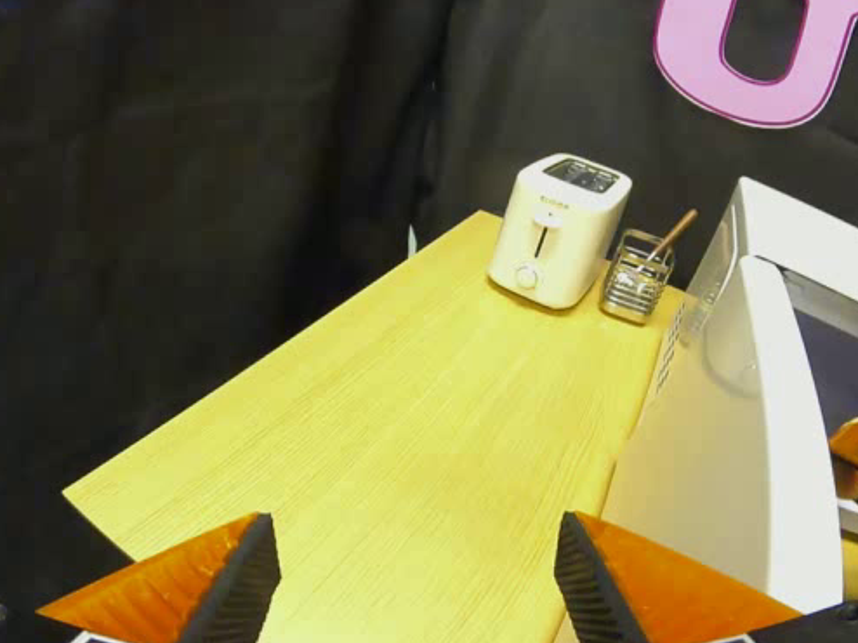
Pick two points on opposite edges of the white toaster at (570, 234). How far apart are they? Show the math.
Actual span ≈ 13.8 cm
Opposite edges: (506, 210), (607, 249)
Span in the image = √((607 - 506)² + (249 - 210)²) = 108 px
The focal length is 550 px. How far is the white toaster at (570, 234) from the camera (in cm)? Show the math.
Depth = focal length × actual span / span in the image = 550 × 13.8 / 108 = 70.3 cm
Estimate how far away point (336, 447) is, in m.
0.43
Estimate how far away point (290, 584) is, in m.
0.31
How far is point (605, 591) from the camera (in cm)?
9.7
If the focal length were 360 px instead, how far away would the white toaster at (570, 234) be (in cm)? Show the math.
Depth = focal length × actual span / span in the image = 360 × 13.8 / 108 = 46.0 cm
